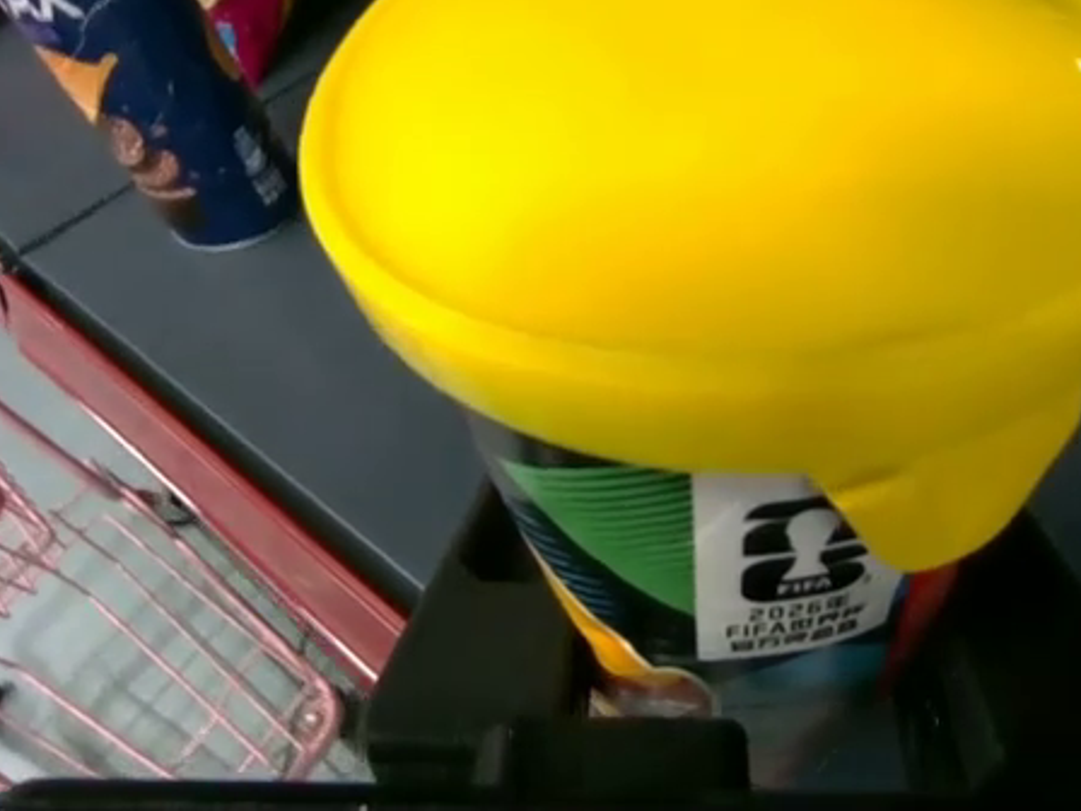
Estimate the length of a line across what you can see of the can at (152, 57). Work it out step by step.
Real size ≈ 6.0 cm
Edge pixels: (82, 112), (205, 18)
Size in pixels = sqrt((205 - 82)^2 + (112 - 18)^2) = 155 px
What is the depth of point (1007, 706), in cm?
7.1
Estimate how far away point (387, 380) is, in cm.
32.0
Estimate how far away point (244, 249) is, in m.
0.370
